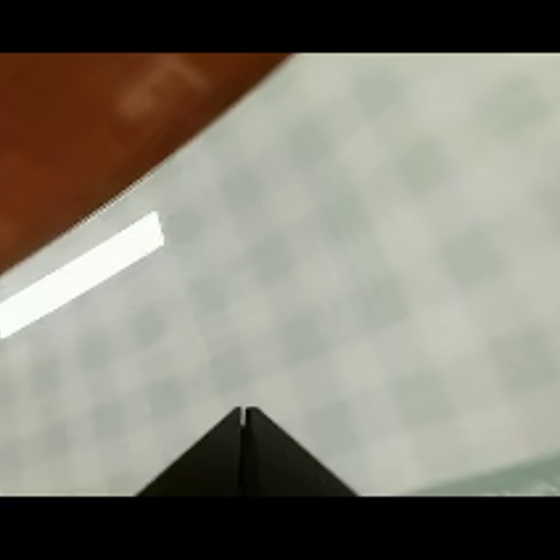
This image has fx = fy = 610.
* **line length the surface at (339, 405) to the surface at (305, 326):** 0.075 metres
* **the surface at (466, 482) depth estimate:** 0.439 metres
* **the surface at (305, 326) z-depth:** 0.526 metres
